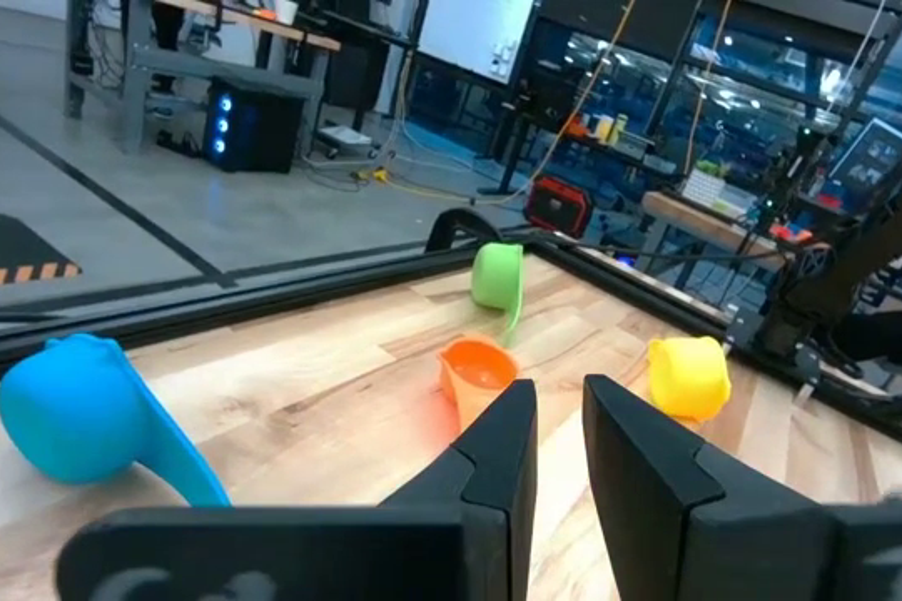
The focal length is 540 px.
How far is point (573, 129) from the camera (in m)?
3.81
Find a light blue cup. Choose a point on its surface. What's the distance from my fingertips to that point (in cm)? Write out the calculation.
Where the fingertips would meet: pixel (558, 400), depth ≈ 11.0 cm
Light blue cup: pixel (89, 424), depth ≈ 22.8 cm
Forward = object depth - fingertip depth = 22.8 - 11.0 = 11.8 cm
Right of the fingertips ≈ -18.8 cm
Down from the fingertips ≈ 3.1 cm
Distance = sqrt(forward^2 + right^2 + down^2) = sqrt(11.8^2 + (-18.8)^2 + 3.1^2) = 22.4 cm
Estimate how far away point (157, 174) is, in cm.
288.1
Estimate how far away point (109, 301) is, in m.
1.79
